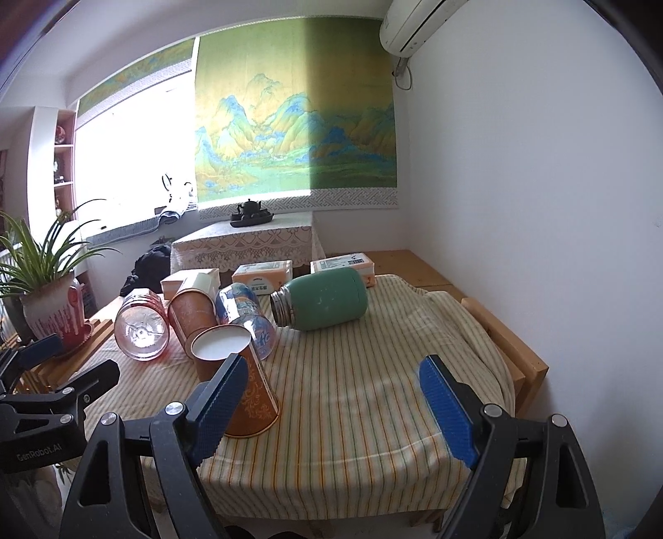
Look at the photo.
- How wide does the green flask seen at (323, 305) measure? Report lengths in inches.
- Looks like 2.9 inches.
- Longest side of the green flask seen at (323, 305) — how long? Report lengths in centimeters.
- Looks like 12.8 centimeters.
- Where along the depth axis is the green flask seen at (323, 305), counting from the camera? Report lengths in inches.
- It's roughly 12.7 inches from the lens.
